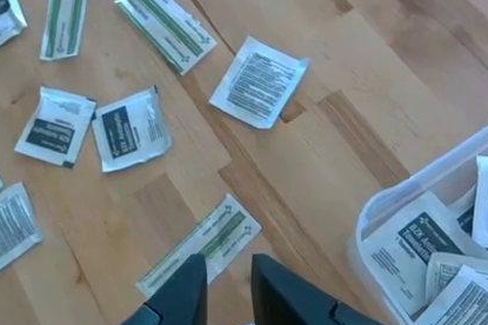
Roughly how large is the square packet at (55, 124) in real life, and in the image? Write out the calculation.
Actual size: about 5.5 cm
Edge pixels: (43, 159), (67, 92)
Size in the image = sqrt((67 - 43)^2 + (159 - 92)^2) = 71 px
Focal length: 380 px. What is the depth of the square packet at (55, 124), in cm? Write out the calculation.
Distance from the camera = focal length * actual size / size in the image = 380 * 5.5 / 71 = 29.4 cm
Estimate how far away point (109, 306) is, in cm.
26.3
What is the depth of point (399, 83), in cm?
25.2
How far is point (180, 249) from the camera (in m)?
0.261
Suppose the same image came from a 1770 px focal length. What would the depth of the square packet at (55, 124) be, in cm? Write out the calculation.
Distance from the camera = focal length * actual size / size in the image = 1770 * 5.5 / 71 = 137.1 cm
